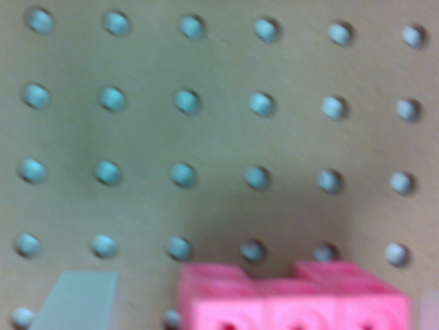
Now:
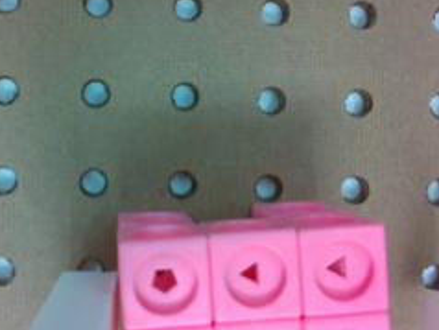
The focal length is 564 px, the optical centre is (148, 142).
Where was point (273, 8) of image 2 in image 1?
[333, 102]
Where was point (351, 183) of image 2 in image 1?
[396, 250]
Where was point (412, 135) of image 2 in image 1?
out of view
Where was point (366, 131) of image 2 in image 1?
[410, 208]
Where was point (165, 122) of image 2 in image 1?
[240, 198]
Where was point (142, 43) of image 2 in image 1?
[223, 132]
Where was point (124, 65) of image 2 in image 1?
[207, 150]
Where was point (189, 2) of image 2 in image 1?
[261, 97]
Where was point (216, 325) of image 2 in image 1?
out of view
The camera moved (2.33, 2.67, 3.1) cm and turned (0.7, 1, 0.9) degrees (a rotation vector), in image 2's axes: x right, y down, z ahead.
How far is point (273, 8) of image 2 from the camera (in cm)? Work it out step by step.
Match in image 1: (333, 102)
Lens distortion: small
Corrected for the turn = (333, 102) rotated by (-0.7, -1, -0.9) degrees = (321, 106)
Shift in y = 106 - 8 = 98 px
Pixels from centre = 106 - 142 = -36 px
Depth = (focal length * move down - pixels from centre * move ahead) / shift = (564 * 2.67 - (-36) * 3.1) / 98 = (1505.88 - (-111.6)) / 98 = 1617.48 / 98 = 16.5 cm
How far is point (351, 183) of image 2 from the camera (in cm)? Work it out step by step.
Match in image 1: (396, 250)
Lens distortion: small
Corrected for the turn = (396, 250) rotated by (-0.7, -1, -0.9) degrees = (387, 253)
Shift in y = 253 - 183 = 70 px
Pixels from centre = 253 - 142 = 111 px
Depth = (focal length * move down - pixels from centre * move ahead) / shift = (564 * 2.67 - 111 * 3.1) / 70 = (1505.88 - 344.1) / 70 = 1161.78 / 70 = 16.6 cm
